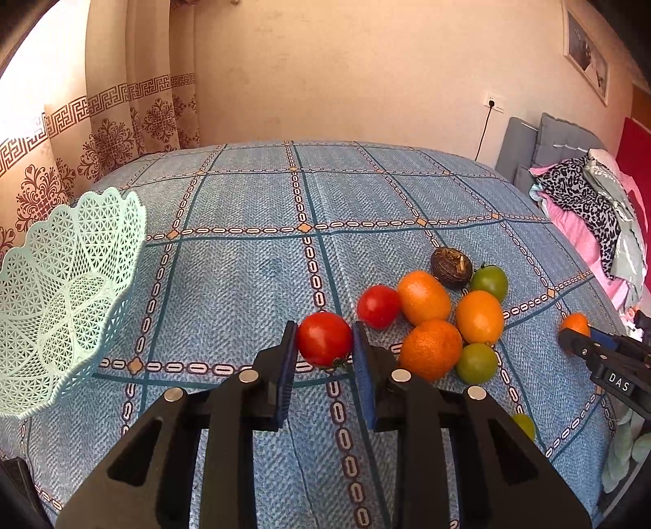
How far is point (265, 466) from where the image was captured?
0.096 metres

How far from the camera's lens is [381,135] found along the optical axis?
107.2cm

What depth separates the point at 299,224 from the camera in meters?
0.237

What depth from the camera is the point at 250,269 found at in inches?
7.53

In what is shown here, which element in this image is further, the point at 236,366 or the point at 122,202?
the point at 122,202

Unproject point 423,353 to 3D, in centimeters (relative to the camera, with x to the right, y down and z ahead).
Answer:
(5.5, 4.7, 12.3)

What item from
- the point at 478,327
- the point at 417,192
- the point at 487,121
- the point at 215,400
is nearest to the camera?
the point at 215,400

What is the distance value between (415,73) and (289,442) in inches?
52.13

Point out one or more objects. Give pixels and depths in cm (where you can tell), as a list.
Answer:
- tomato [324, 338]: 10.6 cm
- basket [61, 293]

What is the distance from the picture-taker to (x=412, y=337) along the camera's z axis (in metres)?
0.131

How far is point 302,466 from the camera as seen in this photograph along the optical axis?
9.9 cm

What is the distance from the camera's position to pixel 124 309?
0.097 metres

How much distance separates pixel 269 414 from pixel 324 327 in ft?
0.170

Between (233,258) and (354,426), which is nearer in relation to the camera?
(354,426)

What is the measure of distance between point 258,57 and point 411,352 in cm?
114.5

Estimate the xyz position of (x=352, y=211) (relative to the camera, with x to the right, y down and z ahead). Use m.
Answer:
(0.031, -0.057, 0.255)

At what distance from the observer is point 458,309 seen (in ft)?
0.528

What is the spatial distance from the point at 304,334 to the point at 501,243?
0.865ft
